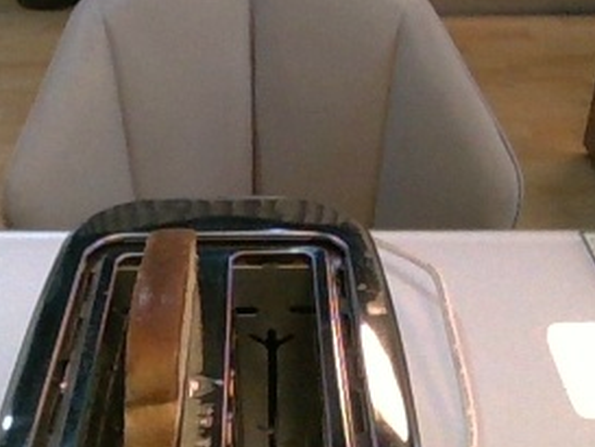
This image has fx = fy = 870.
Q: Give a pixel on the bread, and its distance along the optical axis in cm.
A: (166, 354), 30 cm
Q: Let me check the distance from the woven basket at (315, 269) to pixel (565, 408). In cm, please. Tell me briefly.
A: I can't find the woven basket in this picture.
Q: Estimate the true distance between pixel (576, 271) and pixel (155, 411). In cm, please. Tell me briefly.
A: Straight-line distance, pixel (576, 271) to pixel (155, 411): 52 cm.
